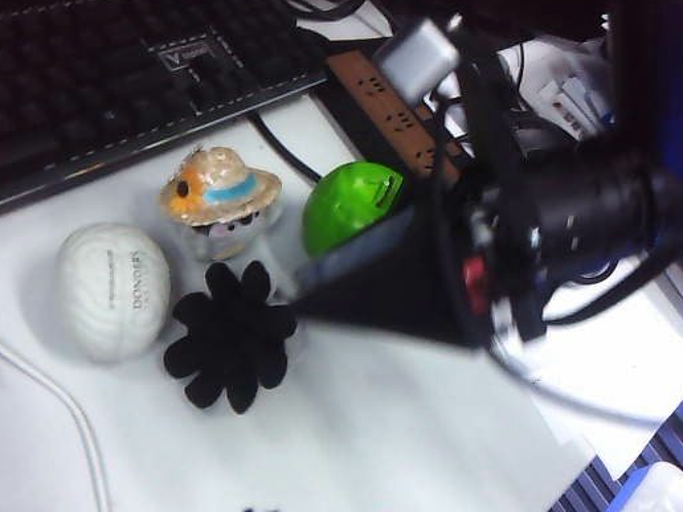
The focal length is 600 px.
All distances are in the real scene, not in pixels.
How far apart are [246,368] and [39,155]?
0.541 ft

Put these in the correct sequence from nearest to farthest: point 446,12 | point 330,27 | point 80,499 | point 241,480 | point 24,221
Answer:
point 80,499 < point 241,480 < point 24,221 < point 330,27 < point 446,12

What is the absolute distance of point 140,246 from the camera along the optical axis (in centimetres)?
31.5

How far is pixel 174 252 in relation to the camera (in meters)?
0.379

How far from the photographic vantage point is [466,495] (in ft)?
1.259

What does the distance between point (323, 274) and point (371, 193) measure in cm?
14.0

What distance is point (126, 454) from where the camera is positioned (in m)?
0.301

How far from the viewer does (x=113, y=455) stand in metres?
0.297

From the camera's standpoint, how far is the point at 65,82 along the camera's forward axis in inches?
14.12

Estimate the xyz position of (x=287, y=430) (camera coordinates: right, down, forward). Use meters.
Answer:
(-0.032, 0.103, 0.350)

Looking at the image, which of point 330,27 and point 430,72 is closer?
point 430,72

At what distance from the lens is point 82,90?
1.188 feet

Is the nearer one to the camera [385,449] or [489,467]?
[385,449]

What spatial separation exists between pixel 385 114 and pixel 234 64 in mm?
135

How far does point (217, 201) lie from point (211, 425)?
0.419ft

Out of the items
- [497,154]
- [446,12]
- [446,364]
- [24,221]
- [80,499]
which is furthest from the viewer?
[446,12]

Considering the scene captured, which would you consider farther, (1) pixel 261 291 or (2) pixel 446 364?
(2) pixel 446 364

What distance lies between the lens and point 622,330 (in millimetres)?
564

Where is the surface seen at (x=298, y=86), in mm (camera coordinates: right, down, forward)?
(-34, -134, 482)

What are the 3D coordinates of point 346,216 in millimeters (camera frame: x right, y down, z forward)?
(3, -25, 383)

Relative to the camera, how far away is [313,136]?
0.507 m

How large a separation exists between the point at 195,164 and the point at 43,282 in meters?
0.107

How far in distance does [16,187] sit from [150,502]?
0.604ft
